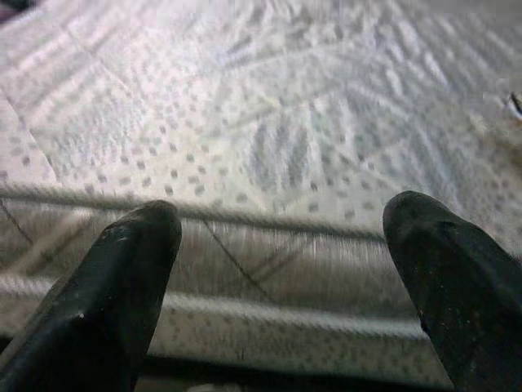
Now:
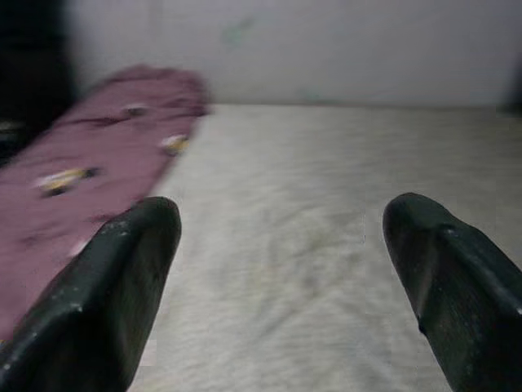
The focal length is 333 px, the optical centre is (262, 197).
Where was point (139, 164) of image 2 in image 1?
out of view
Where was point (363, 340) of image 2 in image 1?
[355, 81]
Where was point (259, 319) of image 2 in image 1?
[227, 55]
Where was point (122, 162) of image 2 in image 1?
out of view
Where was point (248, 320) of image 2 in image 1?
[213, 54]
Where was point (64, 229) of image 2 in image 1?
out of view
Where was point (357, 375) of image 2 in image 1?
[344, 102]
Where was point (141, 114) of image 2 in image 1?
out of view
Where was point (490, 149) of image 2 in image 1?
out of view
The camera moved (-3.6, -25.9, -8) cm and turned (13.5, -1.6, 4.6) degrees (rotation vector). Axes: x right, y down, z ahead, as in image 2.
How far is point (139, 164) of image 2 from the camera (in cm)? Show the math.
Match in image 1: out of view, so can't triangulate
Estimated depth: about 87.2 cm
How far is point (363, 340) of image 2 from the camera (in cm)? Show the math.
Match in image 1: (355, 81)
Lens distortion: small
Without the rotation = (355, 81) rotated by (-13.5, 1.6, -4.6) degrees = (354, 156)
Parallax in y = 156 - 340 = -184 px
Pixels from centre = 156 - 197 = -41 px
Depth = (focal length * move down - pixels from centre * move ahead) / parallax = (333 * (-25.9) - (-41) * (-8)) / (-184) = (-8624.7 - 328) / (-184) = -8952.7 / (-184) = 48.7 cm
